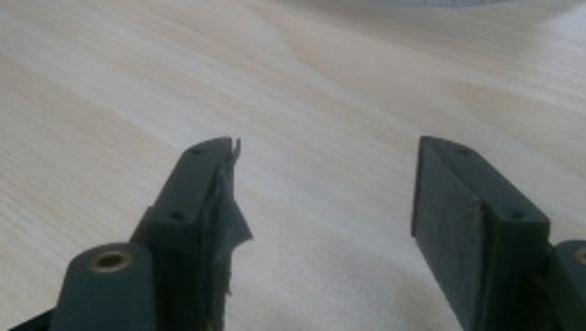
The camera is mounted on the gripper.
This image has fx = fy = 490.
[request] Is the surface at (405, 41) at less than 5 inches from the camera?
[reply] no
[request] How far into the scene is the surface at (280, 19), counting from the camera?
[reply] 188 millimetres
